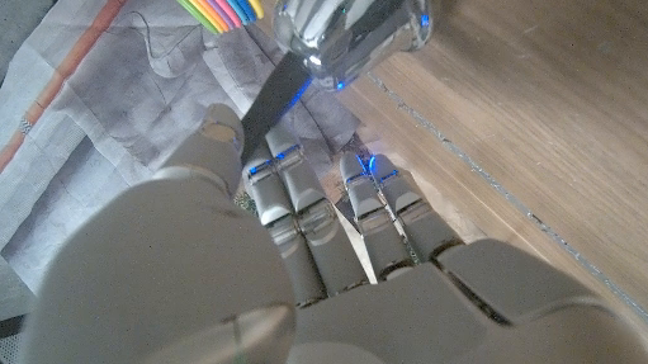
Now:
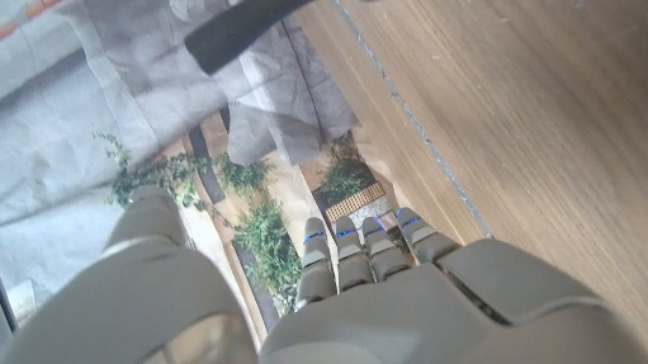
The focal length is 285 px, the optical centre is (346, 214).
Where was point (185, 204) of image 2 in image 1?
hidden
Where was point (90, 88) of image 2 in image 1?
[105, 170]
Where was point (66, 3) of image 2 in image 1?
[59, 97]
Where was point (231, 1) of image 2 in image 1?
[207, 44]
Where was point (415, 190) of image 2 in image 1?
[437, 177]
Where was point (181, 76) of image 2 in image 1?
[183, 131]
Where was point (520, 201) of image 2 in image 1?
[562, 191]
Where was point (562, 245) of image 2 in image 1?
[616, 226]
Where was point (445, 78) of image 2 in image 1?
[459, 94]
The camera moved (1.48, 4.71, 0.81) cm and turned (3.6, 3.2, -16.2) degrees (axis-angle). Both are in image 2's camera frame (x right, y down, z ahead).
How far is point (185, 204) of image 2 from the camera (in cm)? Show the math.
In image 1: hidden, so can't triangulate
Depth: about 57.4 cm
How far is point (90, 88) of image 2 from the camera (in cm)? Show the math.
In image 1: (105, 170)
Lens distortion: small, but non-square pixels can throw off triangulation
Depth: about 63.8 cm
